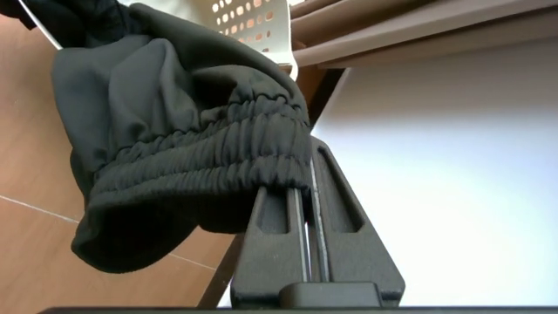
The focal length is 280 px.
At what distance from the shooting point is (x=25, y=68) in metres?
0.56

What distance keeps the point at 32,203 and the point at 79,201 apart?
0.08 meters

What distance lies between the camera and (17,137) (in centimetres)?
56.6

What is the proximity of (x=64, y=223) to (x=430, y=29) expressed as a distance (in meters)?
0.87

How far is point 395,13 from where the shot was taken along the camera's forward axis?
1.931 ft

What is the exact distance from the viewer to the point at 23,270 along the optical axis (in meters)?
0.61

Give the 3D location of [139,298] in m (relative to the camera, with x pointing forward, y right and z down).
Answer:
(0.737, -0.364, 0.368)

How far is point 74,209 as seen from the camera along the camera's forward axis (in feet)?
2.10

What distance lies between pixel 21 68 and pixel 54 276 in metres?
0.46

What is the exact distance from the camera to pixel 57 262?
63.5 centimetres

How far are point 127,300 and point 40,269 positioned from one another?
211 millimetres

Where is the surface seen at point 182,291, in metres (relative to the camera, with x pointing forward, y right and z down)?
(0.801, -0.270, 0.379)

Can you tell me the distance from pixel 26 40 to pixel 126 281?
1.917ft

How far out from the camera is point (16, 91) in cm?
55.4

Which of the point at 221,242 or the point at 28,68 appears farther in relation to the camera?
the point at 221,242

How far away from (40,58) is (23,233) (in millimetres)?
372

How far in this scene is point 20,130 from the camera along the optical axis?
1.857ft

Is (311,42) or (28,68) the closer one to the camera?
(28,68)

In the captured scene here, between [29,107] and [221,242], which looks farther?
[221,242]

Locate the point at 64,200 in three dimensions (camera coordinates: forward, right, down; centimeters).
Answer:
(62.7, -48.0, 9.3)

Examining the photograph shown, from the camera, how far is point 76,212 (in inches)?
25.28
